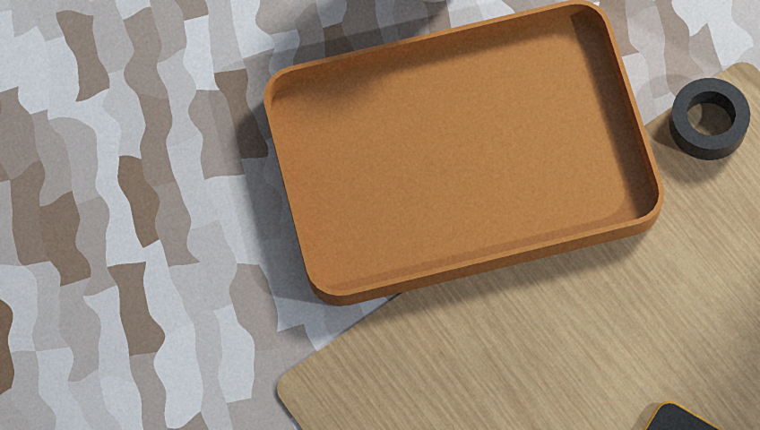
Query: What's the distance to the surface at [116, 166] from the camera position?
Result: 1.40 m
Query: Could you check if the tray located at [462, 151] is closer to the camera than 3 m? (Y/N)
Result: Y
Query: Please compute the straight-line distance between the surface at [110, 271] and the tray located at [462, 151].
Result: 0.24 m
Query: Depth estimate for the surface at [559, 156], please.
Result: 1.39 m
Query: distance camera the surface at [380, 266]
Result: 1.36 m
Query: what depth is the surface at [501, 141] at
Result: 1.39 m
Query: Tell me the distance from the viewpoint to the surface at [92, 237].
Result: 1.38 m
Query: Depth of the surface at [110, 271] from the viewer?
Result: 1.37 m
